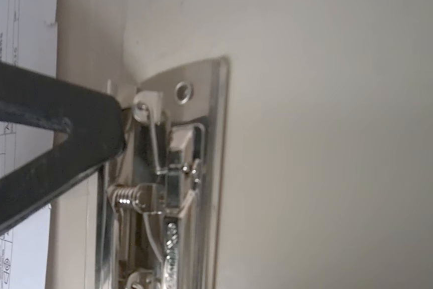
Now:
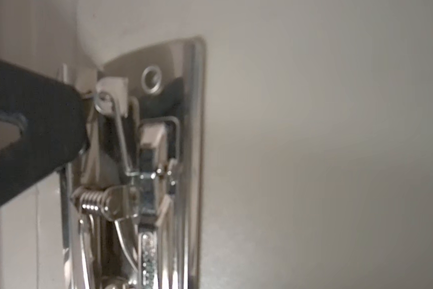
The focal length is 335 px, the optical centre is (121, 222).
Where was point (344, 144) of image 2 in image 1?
[364, 76]
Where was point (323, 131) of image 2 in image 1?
[342, 67]
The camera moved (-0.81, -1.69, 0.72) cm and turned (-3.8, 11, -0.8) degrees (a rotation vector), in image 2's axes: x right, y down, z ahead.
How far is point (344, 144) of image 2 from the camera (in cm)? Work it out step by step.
In image 1: (364, 76)
Lens distortion: small, but non-square pixels can throw off triangulation
Depth ≈ 6.5 cm
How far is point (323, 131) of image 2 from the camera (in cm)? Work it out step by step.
In image 1: (342, 67)
Lens distortion: small, but non-square pixels can throw off triangulation
Depth ≈ 6.6 cm
